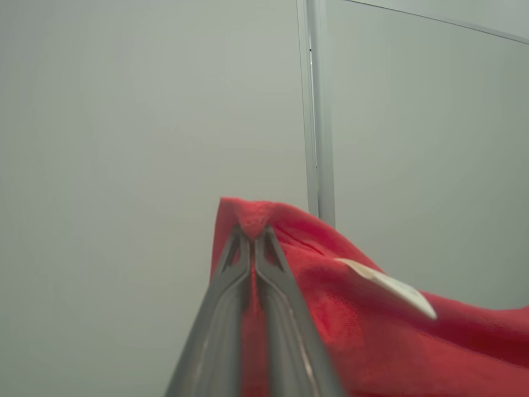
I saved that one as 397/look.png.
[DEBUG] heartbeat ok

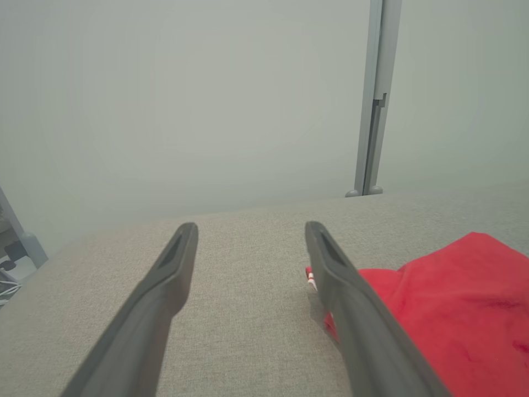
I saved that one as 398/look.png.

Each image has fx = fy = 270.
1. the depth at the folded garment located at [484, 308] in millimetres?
210 millimetres
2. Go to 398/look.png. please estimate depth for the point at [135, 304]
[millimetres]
66 millimetres
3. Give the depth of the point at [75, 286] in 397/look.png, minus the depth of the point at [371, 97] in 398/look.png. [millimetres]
-319 millimetres
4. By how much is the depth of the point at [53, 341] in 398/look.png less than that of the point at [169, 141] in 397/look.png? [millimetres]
180 millimetres
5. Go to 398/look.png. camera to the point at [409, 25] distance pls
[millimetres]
655 millimetres
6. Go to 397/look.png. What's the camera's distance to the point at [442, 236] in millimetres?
631 millimetres
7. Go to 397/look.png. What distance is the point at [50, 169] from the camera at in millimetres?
384 millimetres
